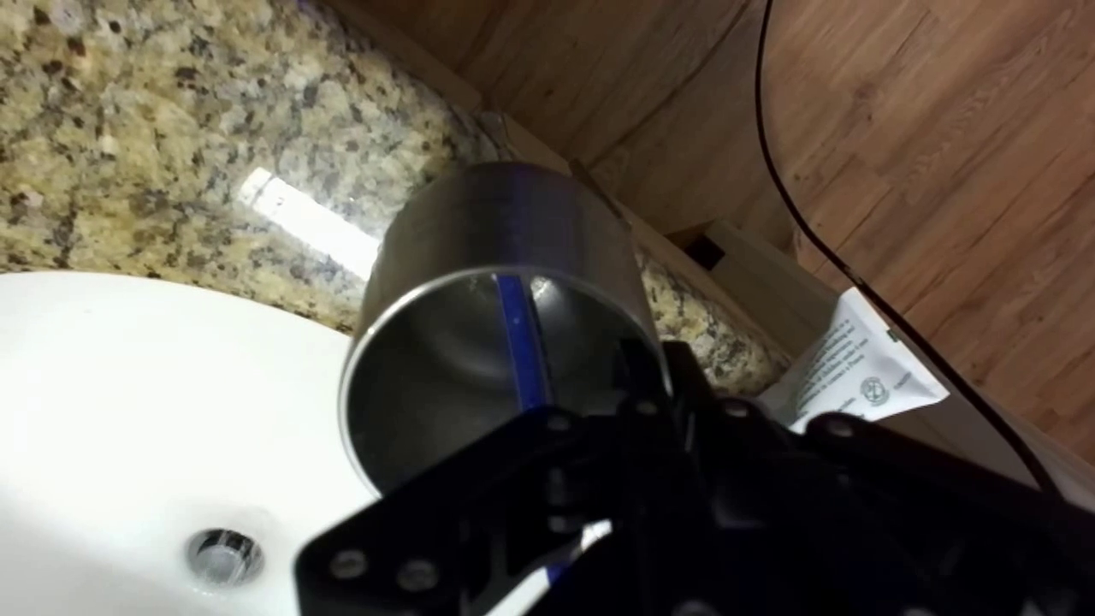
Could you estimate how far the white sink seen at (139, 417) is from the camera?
15.6 inches
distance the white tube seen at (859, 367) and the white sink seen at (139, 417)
16.2 inches
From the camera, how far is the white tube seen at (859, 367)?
9.6 inches
